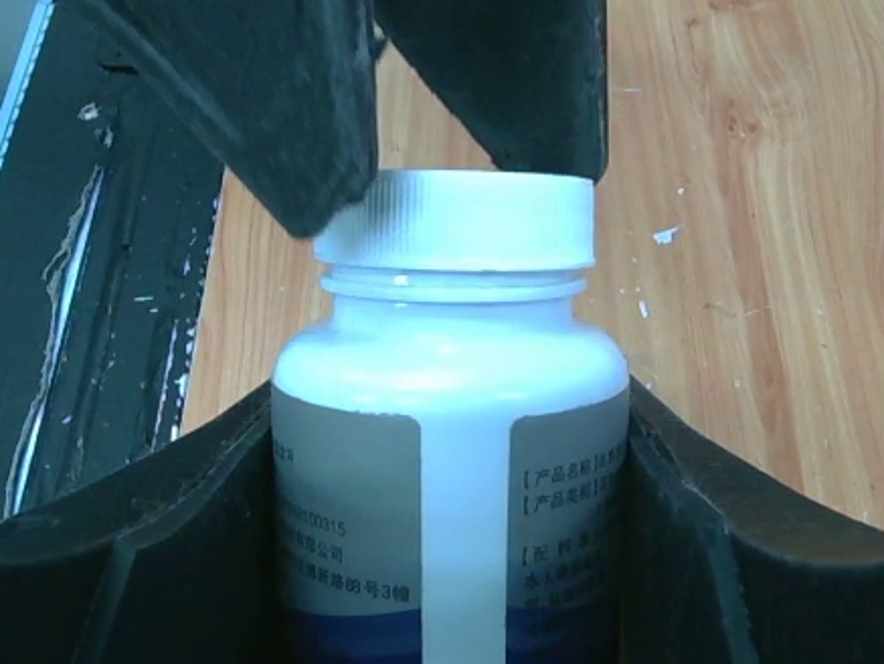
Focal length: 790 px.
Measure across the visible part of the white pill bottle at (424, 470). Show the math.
Actual size ≈ 4.5 cm
Edges: (276, 470), (624, 470)
Size in the image = 624 - 276 = 348 px
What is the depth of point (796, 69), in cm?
43.6
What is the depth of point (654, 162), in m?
0.409
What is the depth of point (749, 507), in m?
0.081
